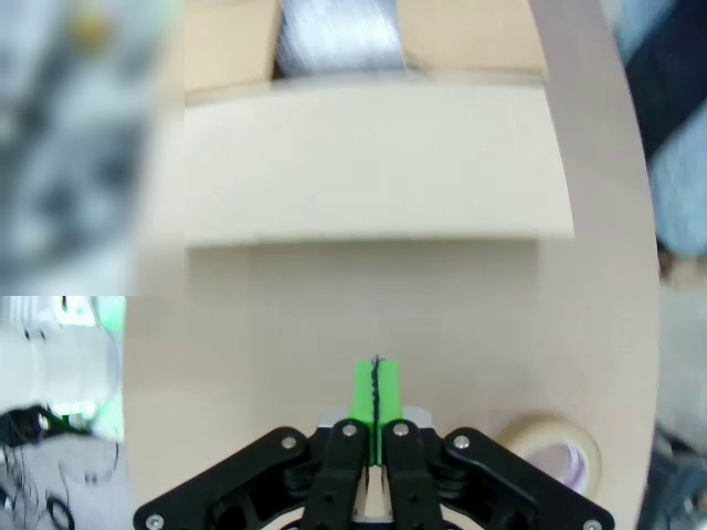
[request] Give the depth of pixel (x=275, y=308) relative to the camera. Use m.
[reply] 0.385 meters
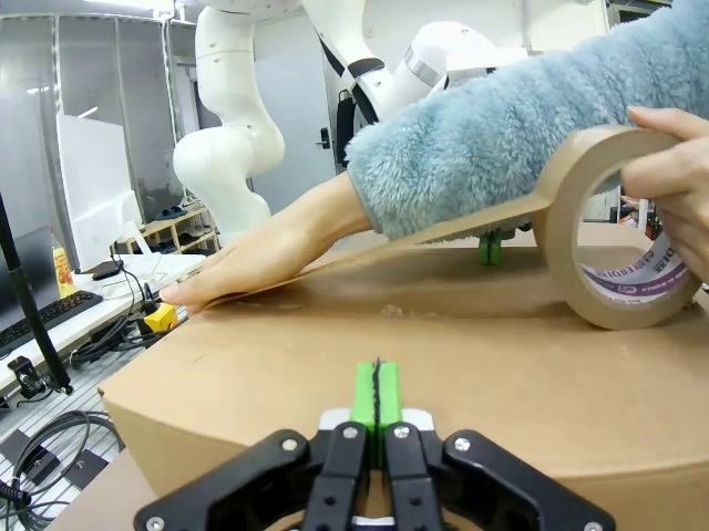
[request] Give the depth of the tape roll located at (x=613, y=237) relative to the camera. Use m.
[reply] 0.318 meters
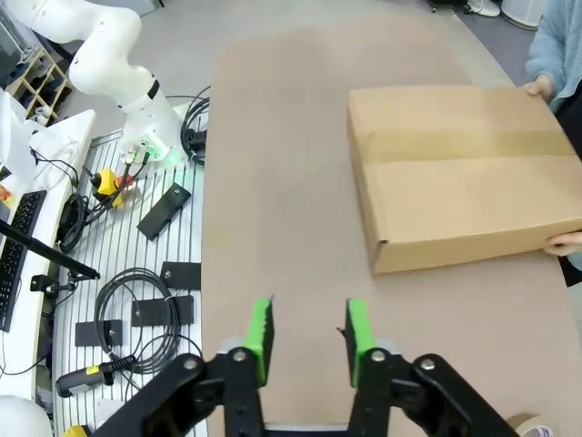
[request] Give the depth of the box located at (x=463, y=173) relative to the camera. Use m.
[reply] 0.362 meters
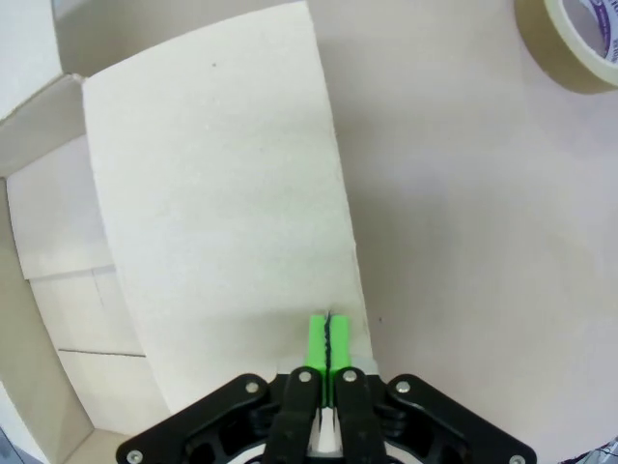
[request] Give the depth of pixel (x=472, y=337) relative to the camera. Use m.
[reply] 0.252 meters
